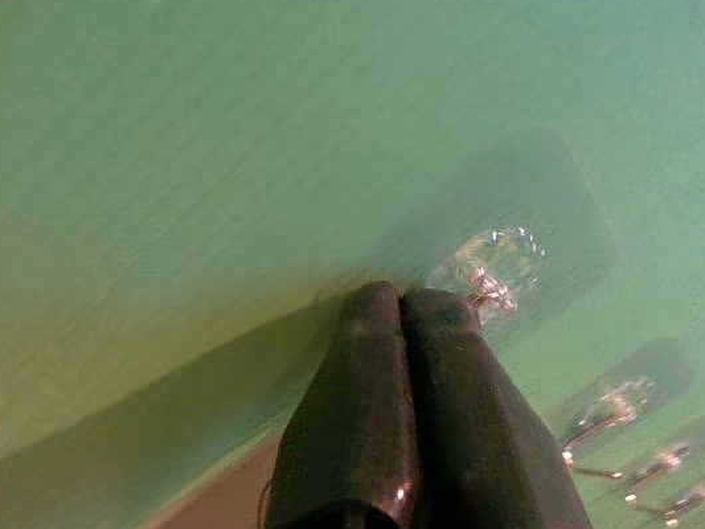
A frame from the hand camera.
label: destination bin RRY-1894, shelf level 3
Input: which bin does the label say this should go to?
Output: it should go to bin RRY-1894.
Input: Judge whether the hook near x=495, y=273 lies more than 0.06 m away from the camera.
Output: yes
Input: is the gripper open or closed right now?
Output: closed, or nearly so
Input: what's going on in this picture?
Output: two dark gripper fingers reach over a green surface, with a shiny clear piece with metal wire by their tips and a few similar pieces off to the lower right.
